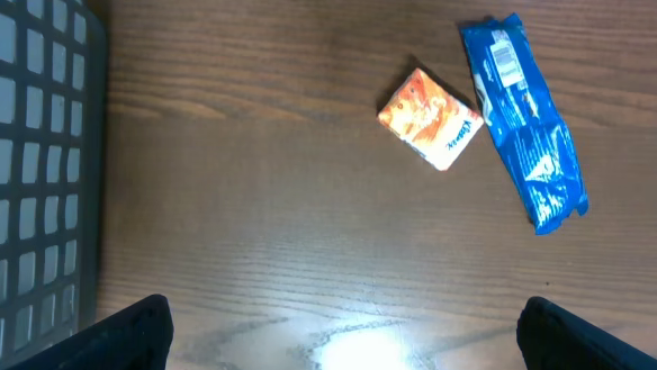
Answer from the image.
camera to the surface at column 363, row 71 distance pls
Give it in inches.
About 13.0 in
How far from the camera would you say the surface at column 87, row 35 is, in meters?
About 0.303 m
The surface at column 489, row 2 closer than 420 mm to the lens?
Yes
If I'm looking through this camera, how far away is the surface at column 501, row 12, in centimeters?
About 32.3 cm
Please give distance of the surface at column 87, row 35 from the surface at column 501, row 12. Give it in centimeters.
About 35.5 cm
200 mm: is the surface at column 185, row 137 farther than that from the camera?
Yes
